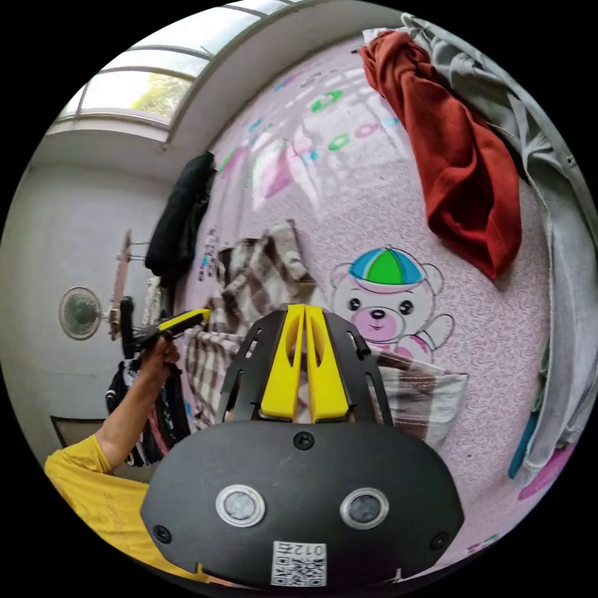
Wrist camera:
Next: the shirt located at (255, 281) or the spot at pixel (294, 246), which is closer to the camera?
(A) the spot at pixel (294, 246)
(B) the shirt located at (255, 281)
(A) the spot at pixel (294, 246)
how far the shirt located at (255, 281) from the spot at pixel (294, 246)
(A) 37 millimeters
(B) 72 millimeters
(B) 72 millimeters
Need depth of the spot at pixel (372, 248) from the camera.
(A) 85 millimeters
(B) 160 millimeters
(B) 160 millimeters
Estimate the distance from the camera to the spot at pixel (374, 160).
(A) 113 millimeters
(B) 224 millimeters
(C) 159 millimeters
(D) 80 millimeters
(C) 159 millimeters
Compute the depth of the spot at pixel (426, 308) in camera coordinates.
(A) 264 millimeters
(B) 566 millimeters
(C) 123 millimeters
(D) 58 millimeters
(C) 123 millimeters
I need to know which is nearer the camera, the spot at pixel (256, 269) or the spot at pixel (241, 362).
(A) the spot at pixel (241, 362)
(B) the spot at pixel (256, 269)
(A) the spot at pixel (241, 362)
